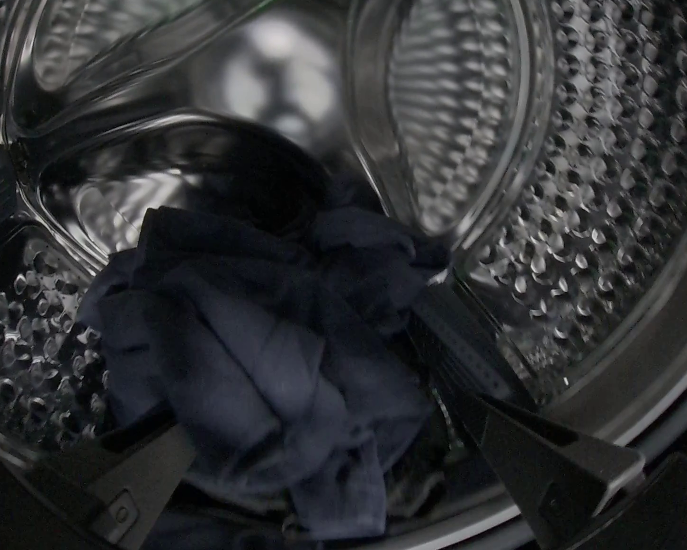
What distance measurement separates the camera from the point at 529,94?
0.606 feet

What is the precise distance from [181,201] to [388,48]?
0.189m

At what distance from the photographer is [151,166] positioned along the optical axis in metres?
0.142

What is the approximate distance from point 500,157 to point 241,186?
0.277 meters

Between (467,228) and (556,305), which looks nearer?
(556,305)

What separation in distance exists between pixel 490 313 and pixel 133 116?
0.342 meters

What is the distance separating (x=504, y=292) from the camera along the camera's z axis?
0.222m

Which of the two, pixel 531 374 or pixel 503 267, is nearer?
pixel 531 374

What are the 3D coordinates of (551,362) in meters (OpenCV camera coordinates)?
(0.173, 0.073, 0.162)

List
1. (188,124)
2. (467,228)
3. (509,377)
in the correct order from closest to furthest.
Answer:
(188,124) → (509,377) → (467,228)

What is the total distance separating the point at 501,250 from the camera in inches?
9.27

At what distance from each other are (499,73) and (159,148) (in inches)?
13.45

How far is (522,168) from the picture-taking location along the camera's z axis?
219 millimetres

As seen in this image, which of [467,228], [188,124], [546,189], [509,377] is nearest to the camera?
[188,124]

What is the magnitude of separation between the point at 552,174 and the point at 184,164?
32.4cm

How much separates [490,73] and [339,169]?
0.233 meters

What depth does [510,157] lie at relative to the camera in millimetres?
229

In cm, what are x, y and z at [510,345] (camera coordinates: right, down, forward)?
(15.2, 6.4, 19.6)

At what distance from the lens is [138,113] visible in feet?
0.366

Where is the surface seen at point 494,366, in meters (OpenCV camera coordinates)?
(0.113, 0.069, 0.162)

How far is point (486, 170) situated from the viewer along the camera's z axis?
0.255 meters

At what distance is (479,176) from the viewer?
262 mm

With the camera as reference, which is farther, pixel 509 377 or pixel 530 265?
pixel 530 265
